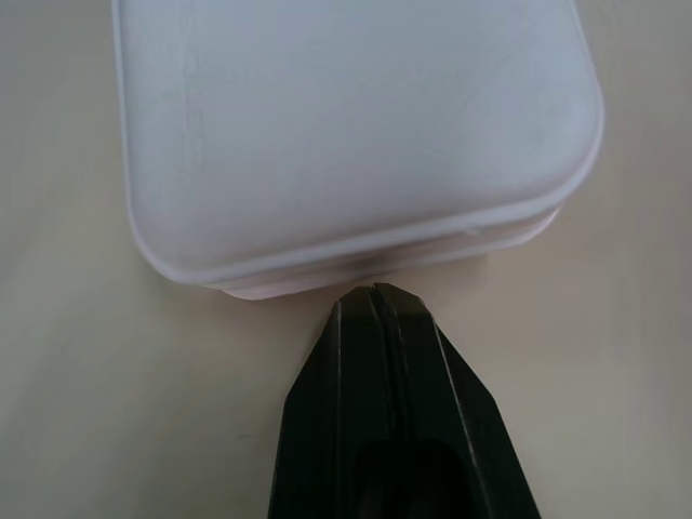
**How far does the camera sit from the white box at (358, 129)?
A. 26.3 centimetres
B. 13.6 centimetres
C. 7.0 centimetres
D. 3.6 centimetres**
C

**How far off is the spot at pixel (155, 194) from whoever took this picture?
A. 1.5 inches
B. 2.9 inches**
B

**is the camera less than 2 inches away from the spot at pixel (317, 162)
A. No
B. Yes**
A

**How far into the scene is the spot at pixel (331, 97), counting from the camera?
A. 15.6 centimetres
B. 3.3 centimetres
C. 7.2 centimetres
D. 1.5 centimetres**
C

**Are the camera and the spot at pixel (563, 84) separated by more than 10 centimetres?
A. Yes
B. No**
B

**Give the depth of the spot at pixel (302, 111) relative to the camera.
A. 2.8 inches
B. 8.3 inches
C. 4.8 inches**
A

